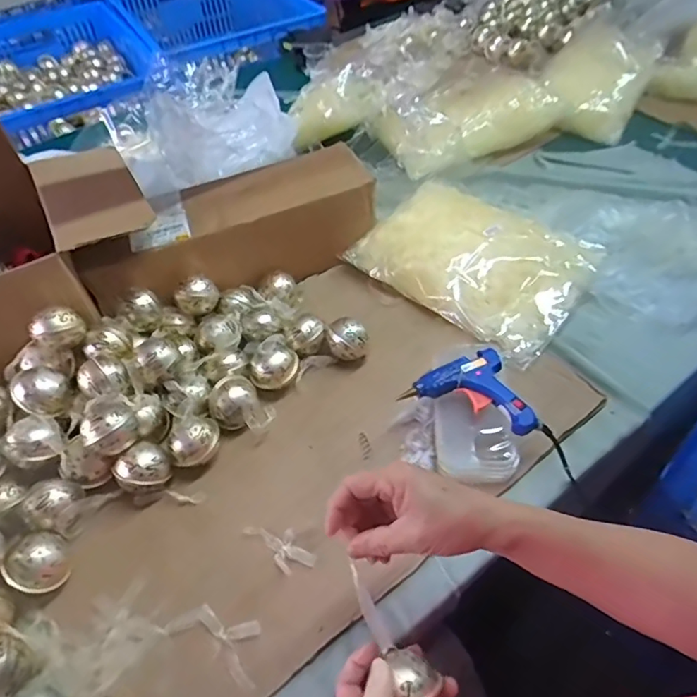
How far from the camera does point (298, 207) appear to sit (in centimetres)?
72.3

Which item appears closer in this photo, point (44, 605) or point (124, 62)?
point (44, 605)

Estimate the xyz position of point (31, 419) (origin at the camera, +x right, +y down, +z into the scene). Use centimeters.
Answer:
(-33.0, 7.4, 55.9)

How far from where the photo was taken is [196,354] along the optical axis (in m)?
0.68

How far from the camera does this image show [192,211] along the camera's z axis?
71.5 centimetres

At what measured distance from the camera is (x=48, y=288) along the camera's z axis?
0.60 meters

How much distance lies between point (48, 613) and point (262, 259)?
18.84 inches

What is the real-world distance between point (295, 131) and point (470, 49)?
1.905 ft

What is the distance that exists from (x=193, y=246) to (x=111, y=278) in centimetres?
10.9

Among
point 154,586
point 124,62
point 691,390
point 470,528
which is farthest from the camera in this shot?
point 124,62

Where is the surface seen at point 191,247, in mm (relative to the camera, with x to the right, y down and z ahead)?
(-204, -131, 696)

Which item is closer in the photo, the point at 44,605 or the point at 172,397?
the point at 44,605

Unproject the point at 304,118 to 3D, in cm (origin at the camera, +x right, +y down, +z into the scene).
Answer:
(-8.3, -43.1, 100.5)

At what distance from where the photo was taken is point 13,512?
55.0 cm

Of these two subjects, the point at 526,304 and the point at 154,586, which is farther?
the point at 526,304

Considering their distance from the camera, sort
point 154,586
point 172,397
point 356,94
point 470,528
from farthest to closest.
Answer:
point 356,94, point 172,397, point 154,586, point 470,528

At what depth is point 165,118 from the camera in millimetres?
735

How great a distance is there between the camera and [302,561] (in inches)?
20.74

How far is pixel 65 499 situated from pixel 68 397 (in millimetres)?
118

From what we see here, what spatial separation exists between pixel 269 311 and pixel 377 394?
17.8 centimetres

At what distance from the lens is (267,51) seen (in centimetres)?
141.5

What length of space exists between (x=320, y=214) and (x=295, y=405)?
0.27 m

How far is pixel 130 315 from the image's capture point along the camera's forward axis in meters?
0.67
